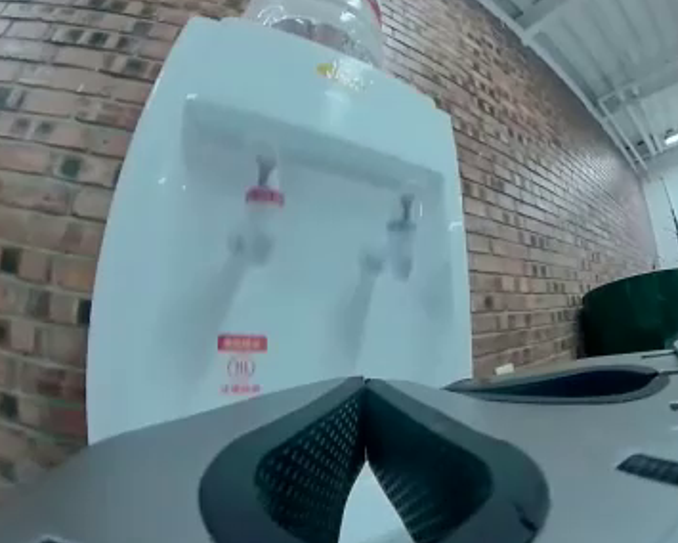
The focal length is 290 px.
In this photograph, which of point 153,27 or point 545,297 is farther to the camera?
point 545,297

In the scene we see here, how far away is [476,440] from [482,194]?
98.3 cm

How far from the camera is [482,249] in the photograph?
0.822 metres

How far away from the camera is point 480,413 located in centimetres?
8.1

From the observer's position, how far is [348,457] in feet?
0.321

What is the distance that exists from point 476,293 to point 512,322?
0.194 metres

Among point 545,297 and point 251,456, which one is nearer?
point 251,456

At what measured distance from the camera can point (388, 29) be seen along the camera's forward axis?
0.874 metres

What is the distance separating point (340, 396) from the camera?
3.99 inches

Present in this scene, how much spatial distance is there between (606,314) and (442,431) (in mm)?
1392

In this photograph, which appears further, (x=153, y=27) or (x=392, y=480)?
(x=153, y=27)

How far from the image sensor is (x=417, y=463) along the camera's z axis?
0.078 meters

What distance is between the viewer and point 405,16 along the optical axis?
0.945m

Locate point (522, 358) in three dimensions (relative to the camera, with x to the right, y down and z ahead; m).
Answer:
(0.578, 0.299, 0.818)

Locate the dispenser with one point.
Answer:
[277, 259]

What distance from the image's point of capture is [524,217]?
0.982 metres

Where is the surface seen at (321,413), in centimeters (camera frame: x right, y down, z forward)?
(-0.6, 4.5, 8.9)

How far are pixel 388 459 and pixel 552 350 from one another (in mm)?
1147
